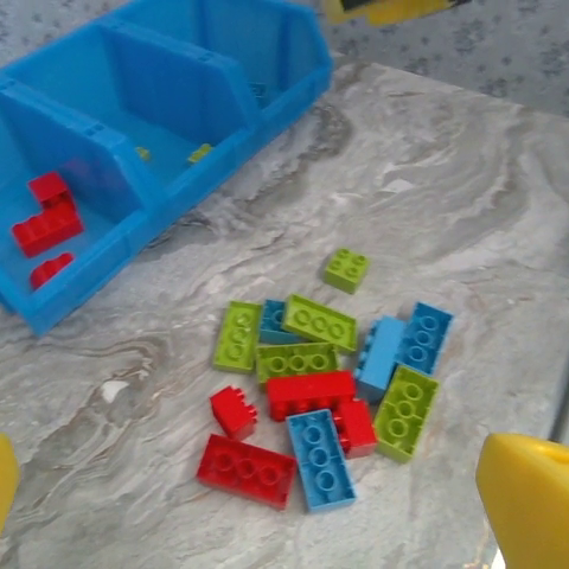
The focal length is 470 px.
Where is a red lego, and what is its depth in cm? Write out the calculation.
Position in the image: (241, 468)
Edges: (201, 457), (291, 485)
Size in pixels = sqrt((291 - 201)^2 + (485 - 457)^2) = 94 px
Physical size ≈ 6.4 cm
Distance from the camera = focal length * physical size / size in pixels = 470 * 6.4 / 94 = 32.0 cm
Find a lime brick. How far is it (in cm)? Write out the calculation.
Position in the image: (404, 409)
Edges: (386, 455), (419, 372)
Size in pixels = sqrt((419 - 386)^2 + (455 - 372)^2) = 89 px
Physical size ≈ 6.8 cm
Distance from the camera = focal length * physical size / size in pixels = 470 * 6.8 / 89 = 35.9 cm
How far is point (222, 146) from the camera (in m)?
0.479
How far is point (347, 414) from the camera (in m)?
0.328
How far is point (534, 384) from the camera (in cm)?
36.6
